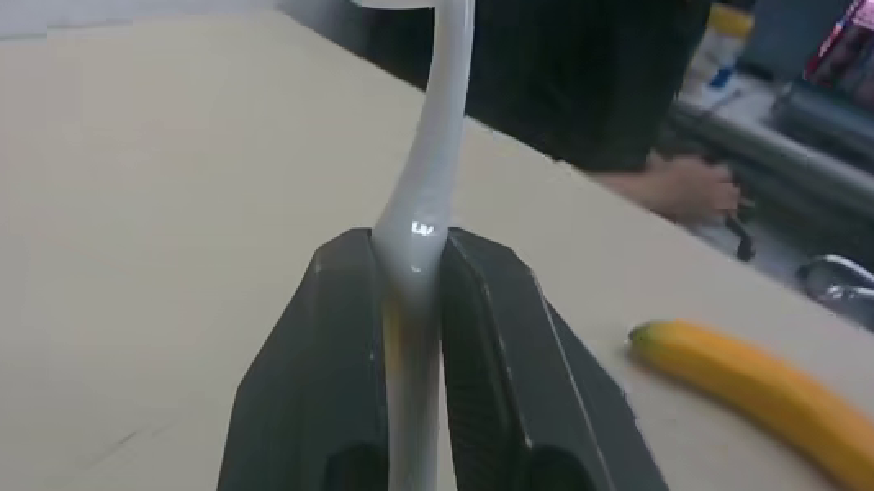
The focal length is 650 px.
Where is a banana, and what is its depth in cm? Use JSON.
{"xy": [771, 390], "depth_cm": 38.4}
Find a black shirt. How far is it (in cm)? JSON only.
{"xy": [583, 31], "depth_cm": 87.8}
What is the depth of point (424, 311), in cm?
9.1
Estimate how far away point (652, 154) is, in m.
0.931
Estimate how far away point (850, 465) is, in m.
0.357
